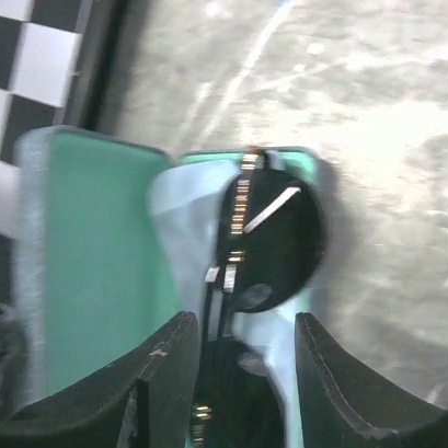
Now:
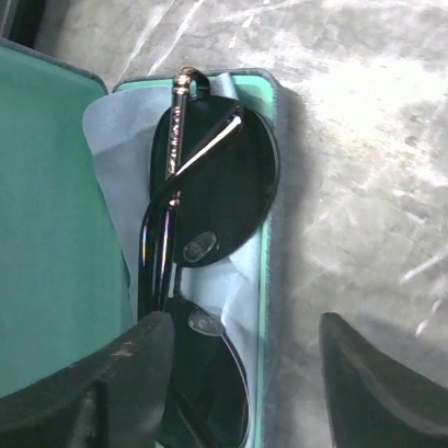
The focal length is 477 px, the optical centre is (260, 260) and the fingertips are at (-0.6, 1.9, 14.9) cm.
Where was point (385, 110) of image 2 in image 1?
[410, 145]
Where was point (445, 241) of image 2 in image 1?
out of view
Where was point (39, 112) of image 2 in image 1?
[115, 183]
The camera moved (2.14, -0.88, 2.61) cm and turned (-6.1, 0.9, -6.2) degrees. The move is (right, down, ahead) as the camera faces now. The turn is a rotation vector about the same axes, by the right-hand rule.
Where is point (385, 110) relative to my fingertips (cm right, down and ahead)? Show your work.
Match in image 1: (410, 145)
Lens distortion: small
With the camera's turn undone = (410, 145) rotated by (6.1, -0.9, 6.2) degrees = (421, 108)
Disparity in x = 421 - 385 = 36 px
Pixels from centre = 421 - 260 = 161 px
Depth = (focal length · move right - pixels from centre · move ahead) / disparity = (477 · 2.14 - 161 · 2.61) / 36 = (1020.78 - 420.21) / 36 = 600.57 / 36 = 16.7 cm
Right of the camera = (x - centre x) · depth / focal length = (385 - 260) · 16.7 / 477 = 4.4 cm
Down from the camera = (y - centre y) · depth / focal length = (110 - 260) · 16.7 / 477 = -5.3 cm
Offset = (right, down, depth) - fingertips = (4.4, -5.3, 16.7) - (-0.6, 1.9, 14.9) = (5.0, -7.2, 1.8) cm
Between the fingers? no
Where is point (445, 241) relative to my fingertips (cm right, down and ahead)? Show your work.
Match in image 1: out of view, so can't triangulate
Estimated depth ≈ 15.6 cm
Right of the camera = (x - centre x) · depth / focal length = (445 - 260) · 15.6 / 477 = 6.1 cm
Down from the camera = (y - centre y) · depth / focal length = (241 - 260) · 15.6 / 477 = -0.6 cm
Offset = (right, down, depth) - fingertips = (6.1, -0.6, 15.6) - (-0.6, 1.9, 14.9) = (6.7, -2.5, 0.7) cm
Between the fingers? no
